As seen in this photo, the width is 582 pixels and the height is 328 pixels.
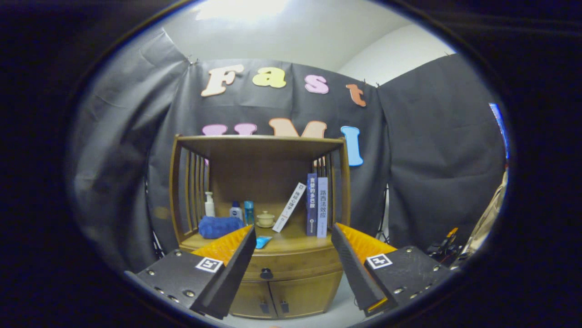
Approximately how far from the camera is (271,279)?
32.8cm

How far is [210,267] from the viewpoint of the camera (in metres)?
0.054

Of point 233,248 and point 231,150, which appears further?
point 231,150

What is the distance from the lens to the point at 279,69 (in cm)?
88.7

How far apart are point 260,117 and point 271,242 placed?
0.756 meters

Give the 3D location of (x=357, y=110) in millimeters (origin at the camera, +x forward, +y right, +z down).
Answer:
(1034, 505, -553)

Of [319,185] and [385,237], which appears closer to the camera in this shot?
[319,185]

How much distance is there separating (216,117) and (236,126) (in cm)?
15.2

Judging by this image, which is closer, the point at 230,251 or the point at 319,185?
the point at 230,251

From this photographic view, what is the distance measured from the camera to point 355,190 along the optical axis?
0.926 m

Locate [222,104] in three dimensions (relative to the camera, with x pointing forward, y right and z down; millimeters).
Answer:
(768, -456, -473)

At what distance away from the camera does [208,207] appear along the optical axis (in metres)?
0.571

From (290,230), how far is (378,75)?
5.981 ft

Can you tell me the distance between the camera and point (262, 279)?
326 millimetres

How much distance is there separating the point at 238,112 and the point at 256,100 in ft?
0.489

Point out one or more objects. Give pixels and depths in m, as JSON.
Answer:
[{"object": "countertop", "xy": [291, 243], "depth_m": 0.444}, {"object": "blue tube", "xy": [263, 241], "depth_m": 0.433}, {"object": "drawer knob", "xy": [266, 274], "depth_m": 0.322}, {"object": "wooden cabinet", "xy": [258, 164], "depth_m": 0.742}, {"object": "folded towel", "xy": [220, 226], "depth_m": 0.445}]

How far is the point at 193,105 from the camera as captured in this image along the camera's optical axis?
69.3 cm

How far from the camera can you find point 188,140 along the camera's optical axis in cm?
37.3
